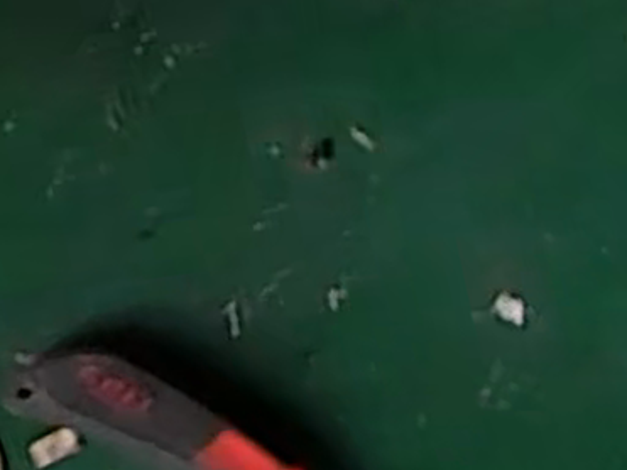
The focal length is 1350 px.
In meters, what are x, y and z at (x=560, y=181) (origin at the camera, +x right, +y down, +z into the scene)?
(0.114, -0.025, 0.634)

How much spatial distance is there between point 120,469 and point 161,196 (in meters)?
0.13

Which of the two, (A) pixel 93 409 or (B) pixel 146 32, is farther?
(B) pixel 146 32

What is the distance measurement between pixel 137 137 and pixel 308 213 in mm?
87

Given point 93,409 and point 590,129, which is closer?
point 93,409

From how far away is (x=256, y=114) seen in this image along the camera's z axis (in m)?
0.63

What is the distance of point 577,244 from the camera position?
2.052 ft

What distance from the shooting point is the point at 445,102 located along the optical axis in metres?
0.64

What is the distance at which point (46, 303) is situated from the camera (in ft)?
1.97

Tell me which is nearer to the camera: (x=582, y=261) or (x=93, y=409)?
(x=93, y=409)

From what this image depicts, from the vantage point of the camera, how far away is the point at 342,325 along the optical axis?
1.990ft

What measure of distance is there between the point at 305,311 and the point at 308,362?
0.02 meters

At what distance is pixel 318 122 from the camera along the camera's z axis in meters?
0.64

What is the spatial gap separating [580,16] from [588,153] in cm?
6.9

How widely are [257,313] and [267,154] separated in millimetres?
77

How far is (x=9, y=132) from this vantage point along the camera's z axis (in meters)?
0.62

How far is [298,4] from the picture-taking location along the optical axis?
0.65m

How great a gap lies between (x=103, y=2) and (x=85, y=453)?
0.21 meters

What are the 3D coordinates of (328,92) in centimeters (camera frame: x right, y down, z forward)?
(0.7, -6.7, 63.7)

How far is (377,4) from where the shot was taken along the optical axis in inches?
25.58

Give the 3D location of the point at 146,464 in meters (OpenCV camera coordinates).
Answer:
(-0.073, 0.099, 0.578)
